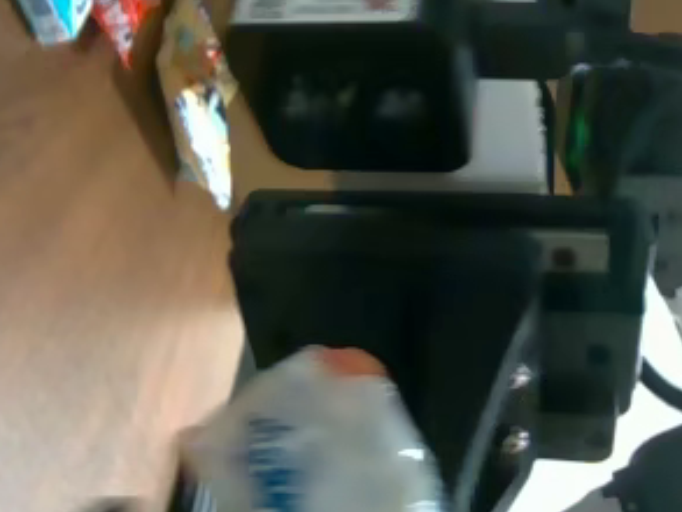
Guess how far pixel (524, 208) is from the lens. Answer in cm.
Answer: 16.9
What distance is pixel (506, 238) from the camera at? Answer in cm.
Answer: 16.1
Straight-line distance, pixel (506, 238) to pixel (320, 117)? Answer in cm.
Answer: 4.8
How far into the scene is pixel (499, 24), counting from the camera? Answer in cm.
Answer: 12.9
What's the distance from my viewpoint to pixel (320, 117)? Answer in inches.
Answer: 5.8
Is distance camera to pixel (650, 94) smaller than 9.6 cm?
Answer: nope
